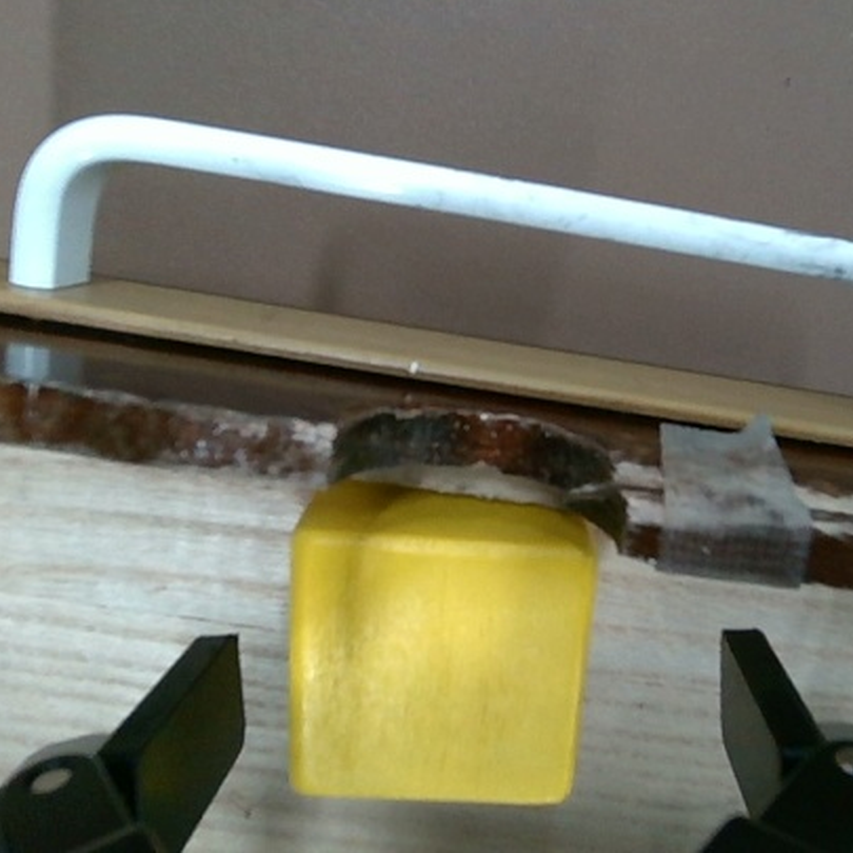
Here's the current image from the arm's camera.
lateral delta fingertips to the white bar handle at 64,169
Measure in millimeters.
left 64
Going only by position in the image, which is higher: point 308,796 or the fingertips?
the fingertips
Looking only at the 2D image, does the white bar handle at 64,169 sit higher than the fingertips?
yes
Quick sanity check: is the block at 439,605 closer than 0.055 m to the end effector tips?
yes
